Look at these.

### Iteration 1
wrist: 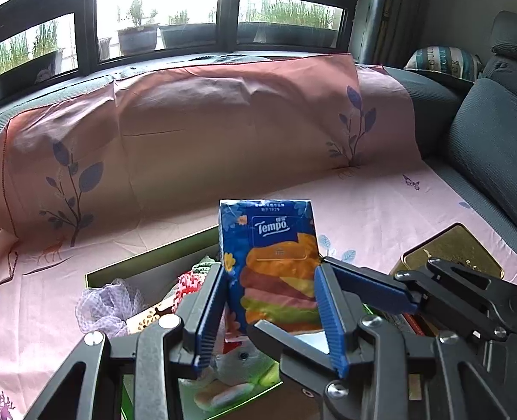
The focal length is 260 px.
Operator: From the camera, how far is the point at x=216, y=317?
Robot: 9.3 centimeters.
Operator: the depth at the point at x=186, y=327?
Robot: 7.5 centimeters.
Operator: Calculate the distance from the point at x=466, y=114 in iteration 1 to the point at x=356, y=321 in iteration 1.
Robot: 91.8 centimeters.

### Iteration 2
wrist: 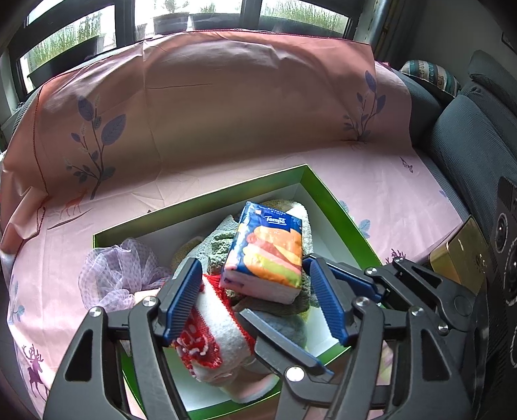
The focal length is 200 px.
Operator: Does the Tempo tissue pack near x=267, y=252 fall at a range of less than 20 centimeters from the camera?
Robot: Yes.
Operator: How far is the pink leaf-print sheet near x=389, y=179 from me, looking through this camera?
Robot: 37.4 centimeters.
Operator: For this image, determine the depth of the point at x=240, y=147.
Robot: 36.7 centimeters.
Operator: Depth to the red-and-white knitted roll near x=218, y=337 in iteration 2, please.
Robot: 9.2 centimeters.
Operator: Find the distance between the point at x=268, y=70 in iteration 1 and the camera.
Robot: 48.4 centimeters.
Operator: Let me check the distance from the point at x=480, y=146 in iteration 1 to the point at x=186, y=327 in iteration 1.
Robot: 88.6 centimeters.
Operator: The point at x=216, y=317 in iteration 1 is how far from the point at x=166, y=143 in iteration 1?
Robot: 39.3 centimeters.
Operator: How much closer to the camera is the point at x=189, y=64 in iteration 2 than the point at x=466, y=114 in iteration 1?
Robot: 36.4 centimeters.
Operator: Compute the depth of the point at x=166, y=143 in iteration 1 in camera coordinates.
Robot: 42.4 centimeters.
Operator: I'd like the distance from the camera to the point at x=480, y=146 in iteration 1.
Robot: 57.2 centimeters.
